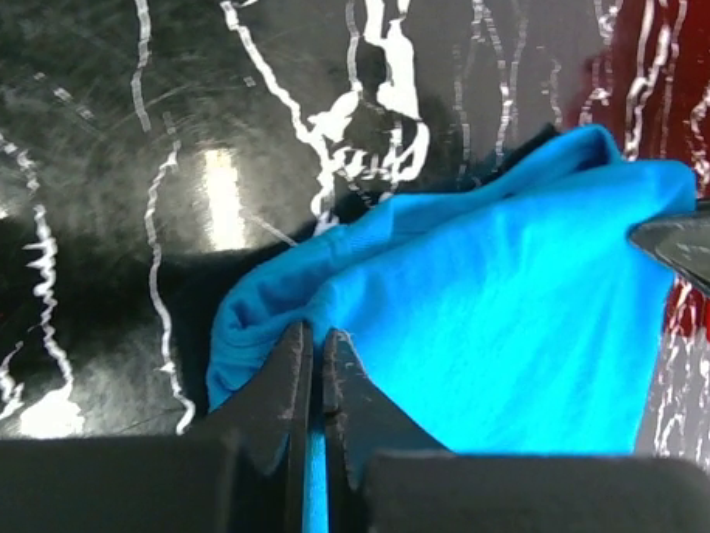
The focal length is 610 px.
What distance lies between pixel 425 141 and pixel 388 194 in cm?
2.5

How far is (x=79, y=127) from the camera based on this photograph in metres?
0.129

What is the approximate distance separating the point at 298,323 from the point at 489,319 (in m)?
0.085

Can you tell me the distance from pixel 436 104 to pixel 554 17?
0.274 ft

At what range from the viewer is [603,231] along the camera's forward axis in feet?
0.829

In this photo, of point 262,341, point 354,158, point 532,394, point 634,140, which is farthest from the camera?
point 634,140

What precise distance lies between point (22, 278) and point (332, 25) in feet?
0.352

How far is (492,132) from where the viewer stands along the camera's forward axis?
0.240 metres

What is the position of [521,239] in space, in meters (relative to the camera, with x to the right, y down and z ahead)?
(0.058, -0.010, 0.214)

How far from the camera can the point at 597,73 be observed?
29.3 cm

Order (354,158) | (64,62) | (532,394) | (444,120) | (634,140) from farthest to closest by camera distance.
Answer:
(634,140) → (532,394) → (444,120) → (354,158) → (64,62)

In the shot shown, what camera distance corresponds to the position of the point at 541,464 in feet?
0.112

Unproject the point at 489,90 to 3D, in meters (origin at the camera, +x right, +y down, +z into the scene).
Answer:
(0.051, -0.067, 0.233)

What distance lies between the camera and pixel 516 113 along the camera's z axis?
0.250 meters

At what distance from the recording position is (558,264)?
234mm

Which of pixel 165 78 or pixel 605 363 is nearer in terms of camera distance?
pixel 165 78

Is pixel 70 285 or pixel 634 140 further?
pixel 634 140

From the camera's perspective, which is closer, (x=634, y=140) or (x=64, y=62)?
(x=64, y=62)

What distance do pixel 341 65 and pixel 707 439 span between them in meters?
0.616

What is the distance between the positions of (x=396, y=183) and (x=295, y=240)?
4.6 centimetres

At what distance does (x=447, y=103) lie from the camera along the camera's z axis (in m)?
0.217

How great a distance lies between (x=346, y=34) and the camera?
17.7cm

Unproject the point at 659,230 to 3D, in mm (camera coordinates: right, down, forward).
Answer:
(129, -16, 261)
